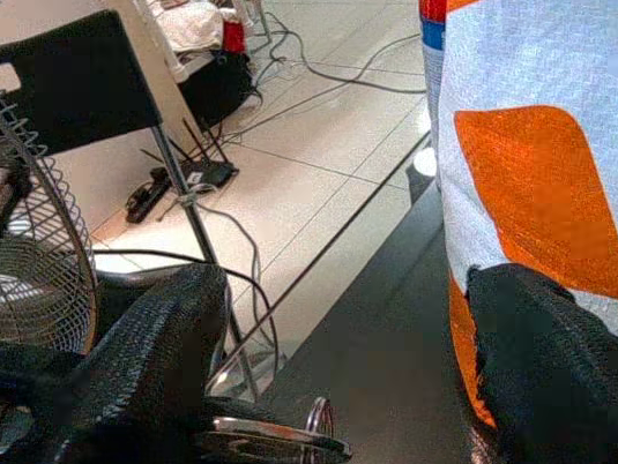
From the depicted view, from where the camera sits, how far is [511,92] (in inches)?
5.01

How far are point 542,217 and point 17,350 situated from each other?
0.149 metres

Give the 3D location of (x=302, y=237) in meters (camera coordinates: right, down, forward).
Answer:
(-0.019, 0.014, 1.190)

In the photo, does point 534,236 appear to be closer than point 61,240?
Yes

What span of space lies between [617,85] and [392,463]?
0.755 ft

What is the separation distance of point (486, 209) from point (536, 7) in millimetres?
75

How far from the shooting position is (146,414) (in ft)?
0.203

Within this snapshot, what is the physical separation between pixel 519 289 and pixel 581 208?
0.185ft

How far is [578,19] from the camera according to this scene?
0.104 meters

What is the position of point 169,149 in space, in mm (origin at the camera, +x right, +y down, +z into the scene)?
(-176, -103, 584)

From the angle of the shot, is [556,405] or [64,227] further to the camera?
[64,227]

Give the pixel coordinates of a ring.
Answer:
[283, 439]

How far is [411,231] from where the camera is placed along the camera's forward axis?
38.0 centimetres

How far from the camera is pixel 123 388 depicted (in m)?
0.062

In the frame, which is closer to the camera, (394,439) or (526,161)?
(526,161)

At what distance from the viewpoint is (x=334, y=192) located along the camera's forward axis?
125.5cm

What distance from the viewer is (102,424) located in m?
0.058

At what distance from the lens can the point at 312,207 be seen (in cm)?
124.8
